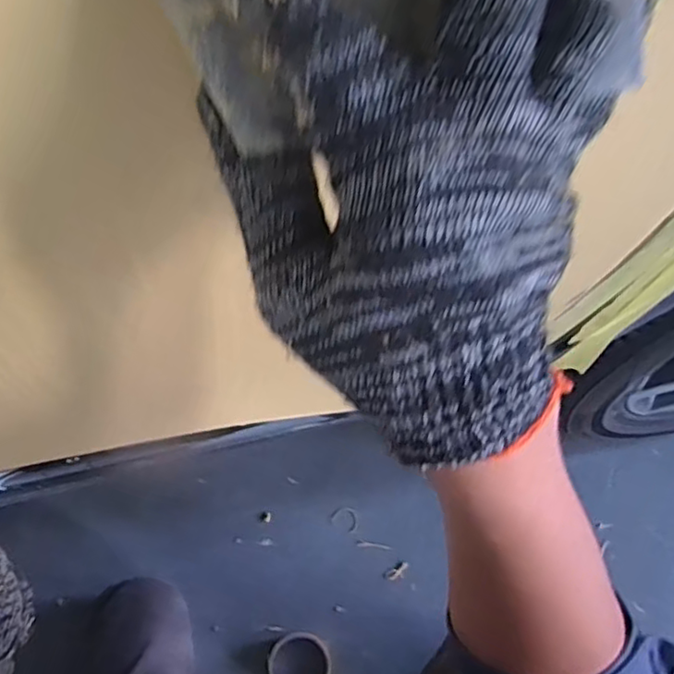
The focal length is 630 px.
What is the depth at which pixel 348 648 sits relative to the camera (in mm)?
862

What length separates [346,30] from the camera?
15.6 cm

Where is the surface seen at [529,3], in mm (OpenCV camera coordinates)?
(44, -77, 156)

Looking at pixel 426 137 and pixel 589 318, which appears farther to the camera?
pixel 589 318

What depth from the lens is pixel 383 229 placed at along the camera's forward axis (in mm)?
163

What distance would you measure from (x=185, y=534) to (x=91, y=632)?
21.0 cm

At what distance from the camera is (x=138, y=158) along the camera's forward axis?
23.0cm

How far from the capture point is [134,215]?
254 millimetres

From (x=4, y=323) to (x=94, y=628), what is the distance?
1.981 ft

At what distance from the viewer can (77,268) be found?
275 mm

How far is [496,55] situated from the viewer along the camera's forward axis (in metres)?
0.160

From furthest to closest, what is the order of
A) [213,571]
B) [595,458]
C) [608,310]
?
[595,458], [213,571], [608,310]

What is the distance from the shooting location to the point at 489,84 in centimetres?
16.2

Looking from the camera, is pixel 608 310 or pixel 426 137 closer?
pixel 426 137

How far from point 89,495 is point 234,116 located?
2.912ft

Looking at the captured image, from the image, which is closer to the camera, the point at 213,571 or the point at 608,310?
the point at 608,310

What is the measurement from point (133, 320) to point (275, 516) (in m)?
0.683

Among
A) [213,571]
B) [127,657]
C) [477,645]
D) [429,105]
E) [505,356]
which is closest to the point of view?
[429,105]

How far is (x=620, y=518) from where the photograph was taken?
1.055 meters

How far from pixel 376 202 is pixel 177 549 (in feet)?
2.874

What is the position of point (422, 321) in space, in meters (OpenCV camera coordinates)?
(0.023, -0.004, 0.172)

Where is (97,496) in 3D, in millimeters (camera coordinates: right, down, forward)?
(-369, 246, 932)

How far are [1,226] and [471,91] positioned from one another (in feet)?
0.593
